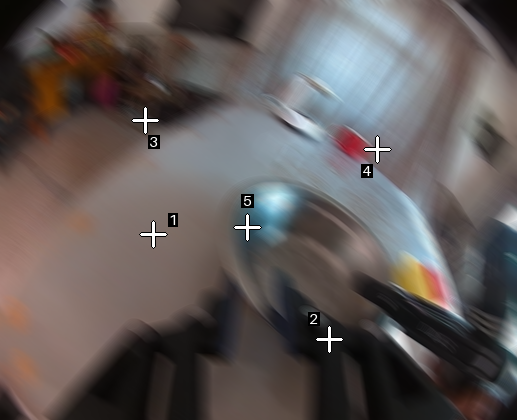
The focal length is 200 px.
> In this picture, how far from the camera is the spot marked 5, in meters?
about 0.172 meters
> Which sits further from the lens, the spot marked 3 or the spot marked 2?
the spot marked 3
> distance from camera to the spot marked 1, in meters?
about 0.168 meters
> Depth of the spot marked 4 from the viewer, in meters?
about 1.482 meters
